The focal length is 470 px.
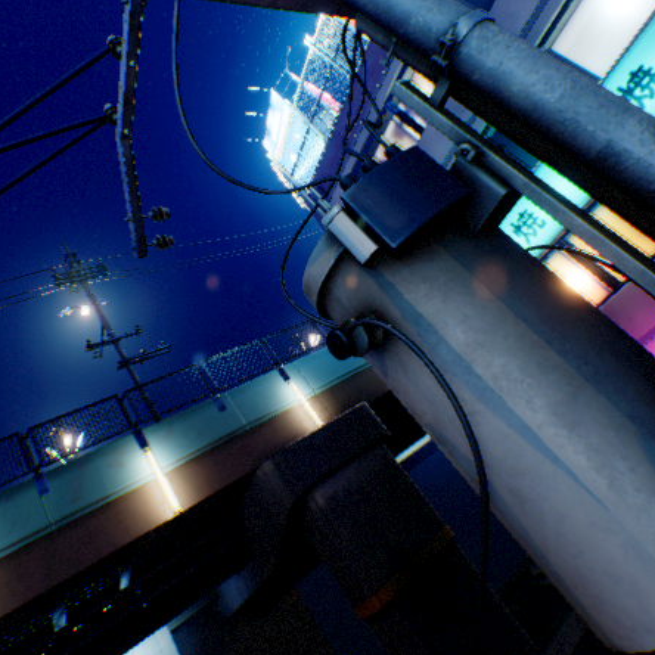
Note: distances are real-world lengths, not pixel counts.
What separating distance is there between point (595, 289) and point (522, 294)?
11174 mm

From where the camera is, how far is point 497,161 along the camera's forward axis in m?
1.66

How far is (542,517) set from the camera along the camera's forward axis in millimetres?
1581

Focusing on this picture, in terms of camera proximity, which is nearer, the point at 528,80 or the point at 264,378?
the point at 528,80

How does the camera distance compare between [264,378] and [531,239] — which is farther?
[264,378]

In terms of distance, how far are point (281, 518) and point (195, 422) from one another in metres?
3.63

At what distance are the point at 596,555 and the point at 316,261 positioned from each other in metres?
1.31

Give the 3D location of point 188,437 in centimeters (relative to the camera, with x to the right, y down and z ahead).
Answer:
(-407, 312, 1373)

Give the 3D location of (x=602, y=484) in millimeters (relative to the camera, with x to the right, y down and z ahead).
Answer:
(779, 440, 1469)

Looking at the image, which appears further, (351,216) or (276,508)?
(276,508)

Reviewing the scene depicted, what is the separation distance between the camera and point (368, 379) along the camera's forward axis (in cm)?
1769

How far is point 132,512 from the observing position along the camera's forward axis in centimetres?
1204

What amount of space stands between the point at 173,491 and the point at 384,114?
39.6 ft

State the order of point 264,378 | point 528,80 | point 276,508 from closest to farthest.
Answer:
point 528,80, point 276,508, point 264,378

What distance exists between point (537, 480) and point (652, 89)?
10.2 metres

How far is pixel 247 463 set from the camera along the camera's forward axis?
45.8ft

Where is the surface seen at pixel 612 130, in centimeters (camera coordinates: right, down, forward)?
(80, -56, 135)

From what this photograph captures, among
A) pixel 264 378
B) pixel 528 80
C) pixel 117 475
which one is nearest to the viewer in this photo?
pixel 528 80

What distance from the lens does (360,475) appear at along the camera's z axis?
14.3 m

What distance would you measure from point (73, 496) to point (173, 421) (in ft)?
10.3

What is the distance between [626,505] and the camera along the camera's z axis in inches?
56.8

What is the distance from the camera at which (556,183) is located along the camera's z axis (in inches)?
412

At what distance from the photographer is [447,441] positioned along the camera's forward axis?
5.87ft
